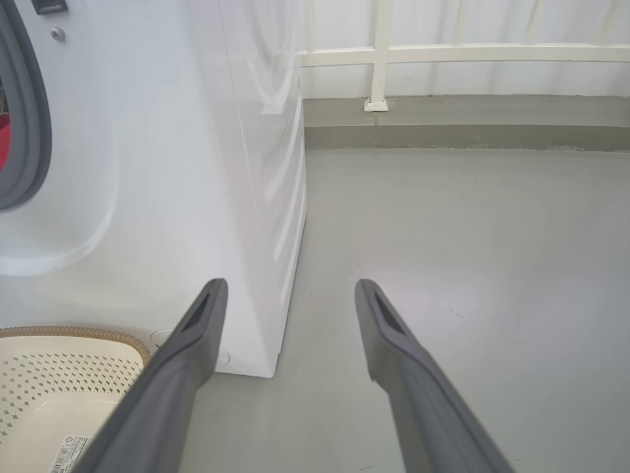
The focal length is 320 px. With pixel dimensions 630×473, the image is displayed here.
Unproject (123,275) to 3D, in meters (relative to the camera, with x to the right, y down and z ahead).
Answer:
(-0.206, 0.041, 0.324)

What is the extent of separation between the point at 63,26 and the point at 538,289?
0.749m

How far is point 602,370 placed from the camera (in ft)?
1.616

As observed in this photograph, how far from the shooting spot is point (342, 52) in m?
1.071

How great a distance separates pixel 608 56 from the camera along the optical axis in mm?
994

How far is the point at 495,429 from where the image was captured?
42.8 cm

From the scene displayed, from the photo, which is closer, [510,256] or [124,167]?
[124,167]

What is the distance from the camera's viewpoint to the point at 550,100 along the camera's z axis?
3.742 ft

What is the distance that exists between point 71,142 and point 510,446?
1.950 feet

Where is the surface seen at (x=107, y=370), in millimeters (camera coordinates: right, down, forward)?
(-297, 192, 416)

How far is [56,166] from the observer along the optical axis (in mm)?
267

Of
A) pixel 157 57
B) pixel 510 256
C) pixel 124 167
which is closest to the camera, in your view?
pixel 157 57

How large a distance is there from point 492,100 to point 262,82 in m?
1.086

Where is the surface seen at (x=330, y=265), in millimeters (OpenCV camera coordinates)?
(31, 61, 676)

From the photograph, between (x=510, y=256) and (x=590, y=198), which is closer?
(x=510, y=256)

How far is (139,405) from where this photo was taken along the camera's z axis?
5.7cm

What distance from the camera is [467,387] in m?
0.474

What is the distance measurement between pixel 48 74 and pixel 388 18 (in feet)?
3.313

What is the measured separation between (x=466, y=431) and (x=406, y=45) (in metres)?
1.249

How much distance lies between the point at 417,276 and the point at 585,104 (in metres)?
0.938

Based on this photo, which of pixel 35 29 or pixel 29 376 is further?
pixel 29 376

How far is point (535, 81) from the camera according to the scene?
3.821 feet

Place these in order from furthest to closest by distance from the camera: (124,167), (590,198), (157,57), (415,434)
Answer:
1. (590,198)
2. (124,167)
3. (157,57)
4. (415,434)
